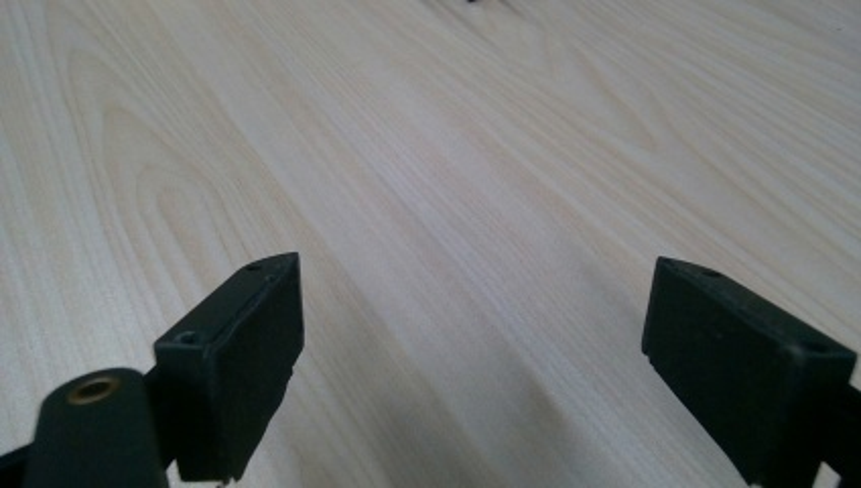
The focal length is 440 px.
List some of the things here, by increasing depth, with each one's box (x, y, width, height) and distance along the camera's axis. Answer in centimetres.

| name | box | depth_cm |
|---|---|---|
| small black object | [0, 254, 305, 234] | 7.9 |
| small black object | [642, 258, 219, 230] | 8.2 |

